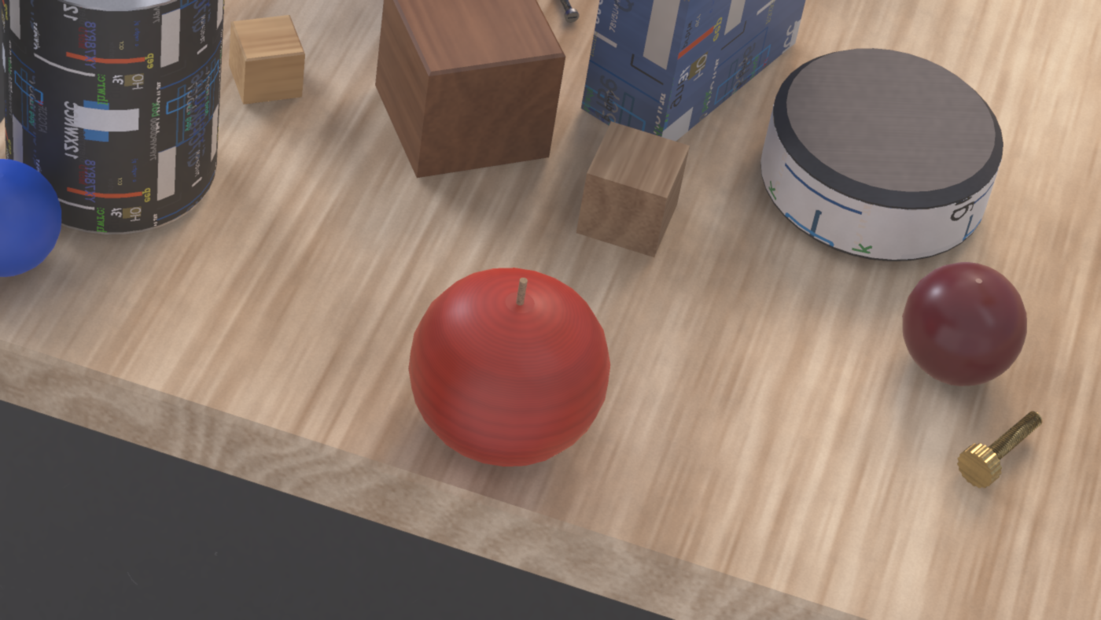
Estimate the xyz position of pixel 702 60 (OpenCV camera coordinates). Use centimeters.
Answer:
(5.6, -9.1, 100.5)

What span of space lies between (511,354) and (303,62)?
0.630 ft

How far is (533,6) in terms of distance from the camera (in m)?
0.991

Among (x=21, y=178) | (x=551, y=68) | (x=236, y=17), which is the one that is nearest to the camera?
(x=21, y=178)

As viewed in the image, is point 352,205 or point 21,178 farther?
point 352,205

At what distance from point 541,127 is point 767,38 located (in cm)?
10.5

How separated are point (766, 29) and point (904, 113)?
0.071 m

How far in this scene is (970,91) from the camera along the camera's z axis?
1.013 meters

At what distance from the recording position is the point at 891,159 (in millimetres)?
982

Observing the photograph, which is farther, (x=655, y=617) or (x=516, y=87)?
(x=655, y=617)

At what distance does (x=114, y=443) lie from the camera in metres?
1.887

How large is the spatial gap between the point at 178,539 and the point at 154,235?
2.956ft

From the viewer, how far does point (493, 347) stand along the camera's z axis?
2.840 ft

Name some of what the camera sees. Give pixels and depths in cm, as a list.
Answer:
- can (881,154): 98.3 cm
- bolt (986,459): 91.6 cm

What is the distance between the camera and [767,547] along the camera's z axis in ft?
2.940

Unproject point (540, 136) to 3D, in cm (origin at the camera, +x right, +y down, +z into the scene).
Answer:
(-0.4, -6.3, 100.1)

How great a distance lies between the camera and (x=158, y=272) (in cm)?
94.8

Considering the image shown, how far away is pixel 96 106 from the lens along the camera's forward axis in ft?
2.984
